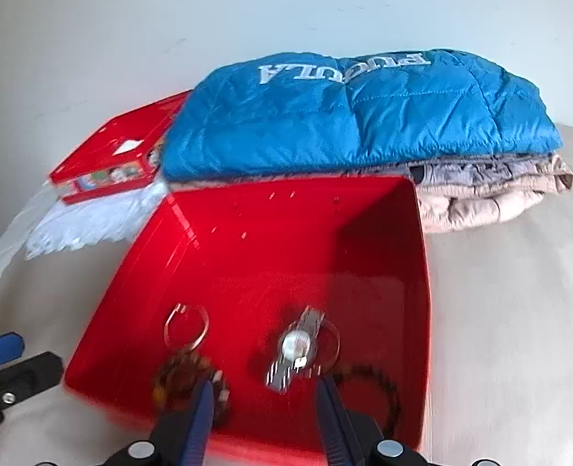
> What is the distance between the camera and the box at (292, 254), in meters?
0.338 m.
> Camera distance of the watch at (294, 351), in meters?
0.246 m.
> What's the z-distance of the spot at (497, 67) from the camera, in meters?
0.339 m.
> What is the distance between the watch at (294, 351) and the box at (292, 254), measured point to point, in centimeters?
11.4 cm.
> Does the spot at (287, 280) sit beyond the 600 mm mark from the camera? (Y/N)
N.
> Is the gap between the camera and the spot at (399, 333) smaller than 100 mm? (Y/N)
N.
